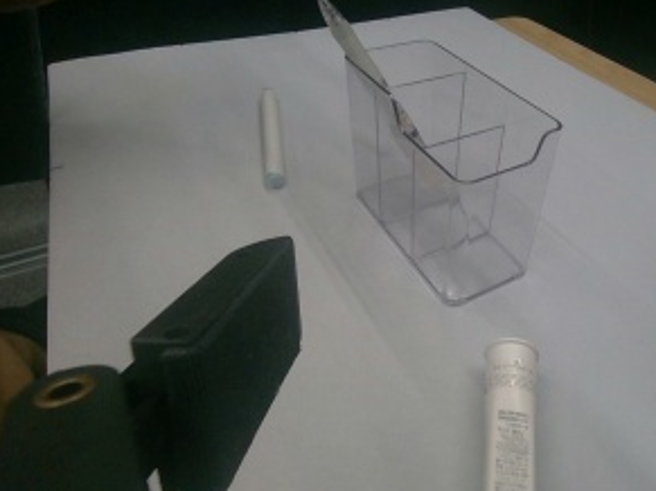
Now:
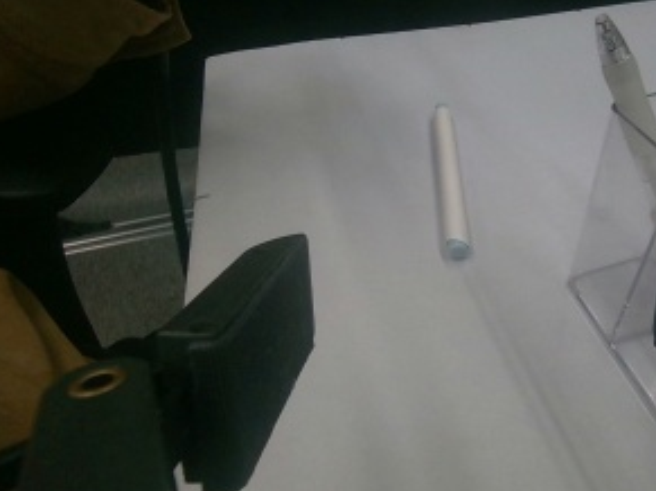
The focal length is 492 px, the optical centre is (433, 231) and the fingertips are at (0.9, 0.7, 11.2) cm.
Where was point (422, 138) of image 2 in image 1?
[252, 112]
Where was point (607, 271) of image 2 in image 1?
[385, 185]
